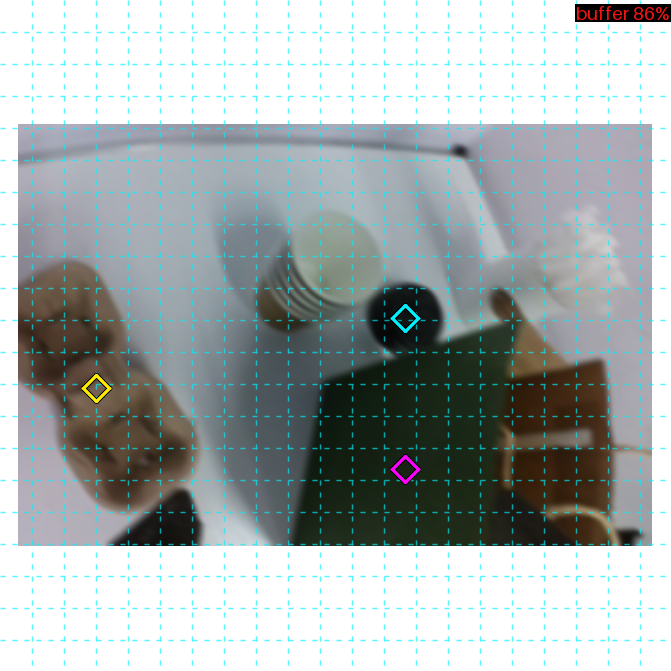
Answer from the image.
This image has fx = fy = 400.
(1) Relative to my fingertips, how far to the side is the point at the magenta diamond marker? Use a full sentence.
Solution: The left-right offset of the point at the magenta diamond marker with respect to the end effector is 3.7 cm right.
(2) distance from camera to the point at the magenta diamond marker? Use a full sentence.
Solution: The estimated depth of the point at the magenta diamond marker from the camera is 24.0 cm.
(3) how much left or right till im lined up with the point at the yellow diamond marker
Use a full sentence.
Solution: Laterally, the point at the yellow diamond marker lies away from the gripper tips by 19.7 cm left.
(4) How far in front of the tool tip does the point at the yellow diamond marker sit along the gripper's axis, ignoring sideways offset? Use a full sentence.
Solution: Looking down the gripper's axis, the fingertips are behind the point at the yellow diamond marker by 15.1 cm.
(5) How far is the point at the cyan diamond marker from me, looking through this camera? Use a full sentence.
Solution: In camera coordinates, the point at the cyan diamond marker has a depth of 47.3 cm.
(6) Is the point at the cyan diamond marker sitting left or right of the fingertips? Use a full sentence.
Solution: To reach the point at the cyan diamond marker, the hand has to go right.
